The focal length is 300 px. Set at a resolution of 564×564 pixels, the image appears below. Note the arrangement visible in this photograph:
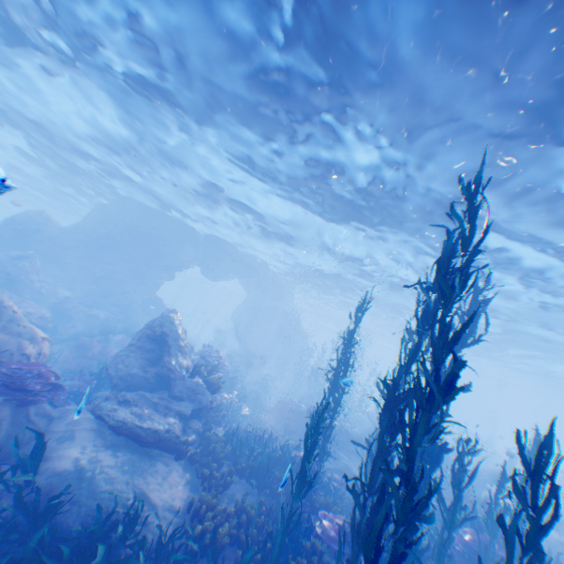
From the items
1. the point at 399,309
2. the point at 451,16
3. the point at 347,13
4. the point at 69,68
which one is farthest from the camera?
the point at 399,309

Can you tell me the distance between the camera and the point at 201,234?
30563 millimetres

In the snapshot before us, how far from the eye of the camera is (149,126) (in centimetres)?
1508

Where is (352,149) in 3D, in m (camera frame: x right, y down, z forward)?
(2.71, -5.06, 11.57)

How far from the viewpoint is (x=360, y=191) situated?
13995 mm

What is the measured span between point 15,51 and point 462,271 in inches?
760

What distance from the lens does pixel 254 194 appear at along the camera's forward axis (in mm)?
18103

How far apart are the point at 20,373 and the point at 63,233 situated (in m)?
21.4

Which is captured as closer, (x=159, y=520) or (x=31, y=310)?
(x=159, y=520)

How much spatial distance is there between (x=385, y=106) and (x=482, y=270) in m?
12.2

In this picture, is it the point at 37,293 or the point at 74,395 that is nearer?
the point at 74,395

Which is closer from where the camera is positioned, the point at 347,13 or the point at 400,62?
the point at 347,13

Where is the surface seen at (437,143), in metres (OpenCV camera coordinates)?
(5.11, -4.54, 9.93)

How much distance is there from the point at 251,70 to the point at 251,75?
0.18m

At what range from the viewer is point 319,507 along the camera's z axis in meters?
9.09

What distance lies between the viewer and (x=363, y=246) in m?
19.7

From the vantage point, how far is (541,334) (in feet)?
77.6

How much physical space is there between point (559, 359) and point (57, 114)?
145 feet

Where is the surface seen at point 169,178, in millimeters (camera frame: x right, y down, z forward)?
(-7564, -6933, 20340)

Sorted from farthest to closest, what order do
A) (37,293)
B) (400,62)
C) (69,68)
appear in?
(37,293), (69,68), (400,62)

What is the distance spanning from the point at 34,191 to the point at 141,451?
45913 mm

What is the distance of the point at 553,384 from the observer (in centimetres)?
4090

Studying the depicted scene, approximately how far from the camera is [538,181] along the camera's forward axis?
32.5ft
